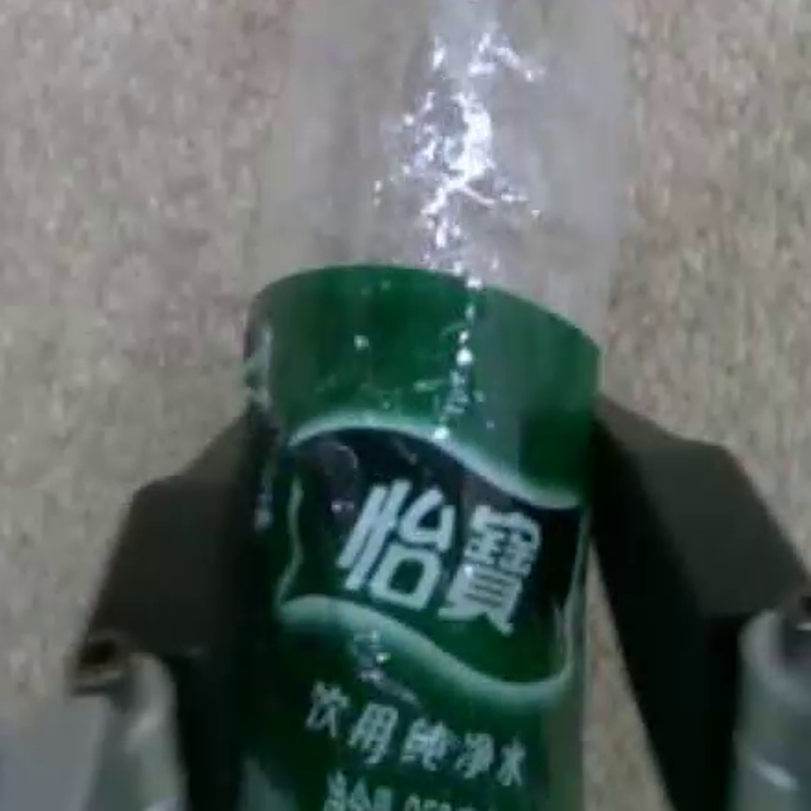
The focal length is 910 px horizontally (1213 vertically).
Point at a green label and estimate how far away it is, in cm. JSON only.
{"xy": [411, 780], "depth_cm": 9.1}
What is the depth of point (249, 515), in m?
0.10
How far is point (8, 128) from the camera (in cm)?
16.5
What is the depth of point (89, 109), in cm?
16.6
